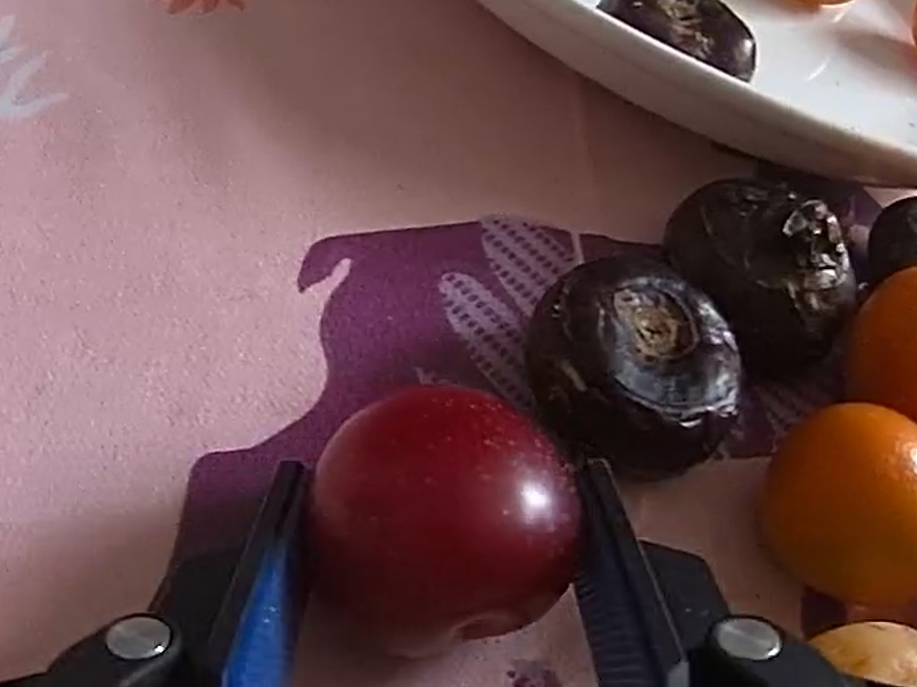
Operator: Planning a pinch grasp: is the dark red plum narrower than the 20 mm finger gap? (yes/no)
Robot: no
